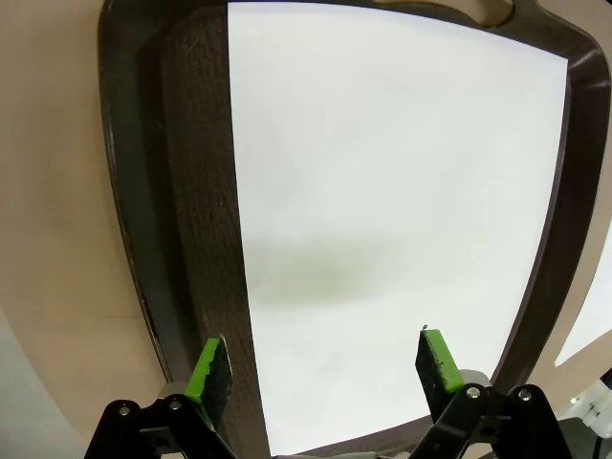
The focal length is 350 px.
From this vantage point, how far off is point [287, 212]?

6.2 in

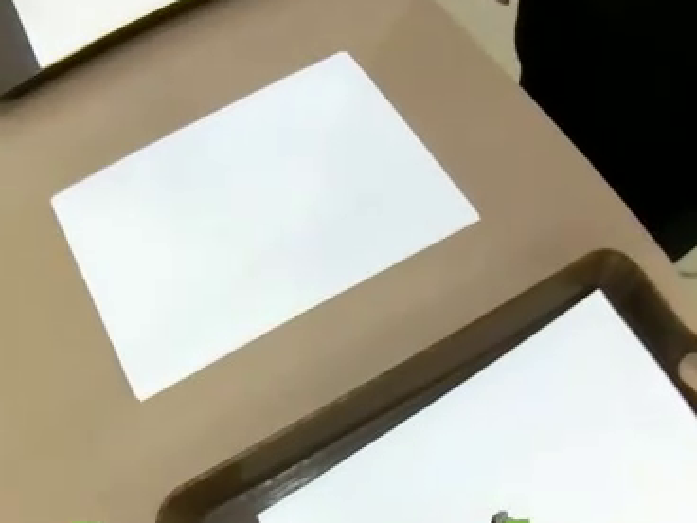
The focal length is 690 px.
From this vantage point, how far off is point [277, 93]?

23.4 in

